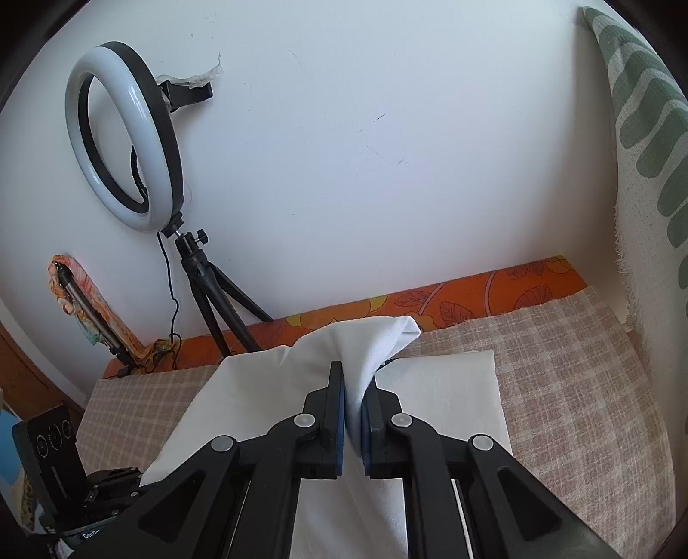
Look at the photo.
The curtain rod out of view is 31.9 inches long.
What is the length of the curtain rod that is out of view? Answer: The curtain rod is 31.9 inches long.
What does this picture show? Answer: It shows a black gripper pinching white fabric above a checked cloth, with a ring light on a tripod nearby.
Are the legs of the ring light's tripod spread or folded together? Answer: The tripod's legs are spread.
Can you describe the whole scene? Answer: A black two-fingered gripper holds a pinched-up piece of white fabric over a surface covered with a beige checked cloth and an orange patterned cloth. A ring light on a small black tripod stands at the back left against a pale wall. A cloth with green leaf-like shapes hangs on the right.
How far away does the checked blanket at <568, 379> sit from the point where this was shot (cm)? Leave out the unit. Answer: 19.3
